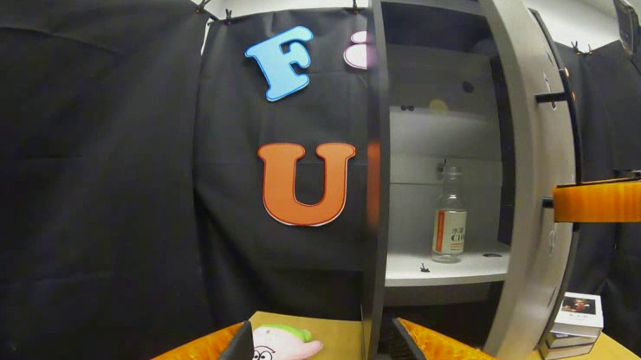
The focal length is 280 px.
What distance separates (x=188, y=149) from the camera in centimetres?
86.1

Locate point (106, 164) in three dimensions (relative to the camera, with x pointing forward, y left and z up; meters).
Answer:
(0.632, 0.626, 0.069)

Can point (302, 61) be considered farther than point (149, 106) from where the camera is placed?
Yes

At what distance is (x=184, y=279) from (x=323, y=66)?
95.8cm

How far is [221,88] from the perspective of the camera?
0.940 meters

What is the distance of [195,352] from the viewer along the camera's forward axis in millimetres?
92

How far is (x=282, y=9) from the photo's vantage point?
97.8cm

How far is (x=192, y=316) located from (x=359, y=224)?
0.675 m

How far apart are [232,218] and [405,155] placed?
25.13 inches

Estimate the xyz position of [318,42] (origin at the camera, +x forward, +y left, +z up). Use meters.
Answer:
(0.938, 0.013, 0.596)

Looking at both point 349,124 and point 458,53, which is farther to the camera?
point 349,124

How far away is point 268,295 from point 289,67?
92.5 cm

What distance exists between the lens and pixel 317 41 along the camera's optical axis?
36.94 inches

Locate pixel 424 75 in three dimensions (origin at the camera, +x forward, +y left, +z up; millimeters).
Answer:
(502, -207, 247)

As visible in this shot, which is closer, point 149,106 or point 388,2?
point 388,2

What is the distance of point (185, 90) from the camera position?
0.821 metres

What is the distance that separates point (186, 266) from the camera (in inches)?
31.31

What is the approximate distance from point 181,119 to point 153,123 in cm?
9.7

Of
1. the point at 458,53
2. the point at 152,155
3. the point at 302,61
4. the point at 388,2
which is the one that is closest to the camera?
the point at 388,2

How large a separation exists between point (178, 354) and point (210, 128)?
0.948m

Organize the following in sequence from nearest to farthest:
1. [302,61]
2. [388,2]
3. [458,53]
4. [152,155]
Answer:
[388,2] → [458,53] → [152,155] → [302,61]

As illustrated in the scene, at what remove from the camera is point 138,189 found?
0.725 m

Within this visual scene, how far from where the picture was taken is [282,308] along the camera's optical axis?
866mm
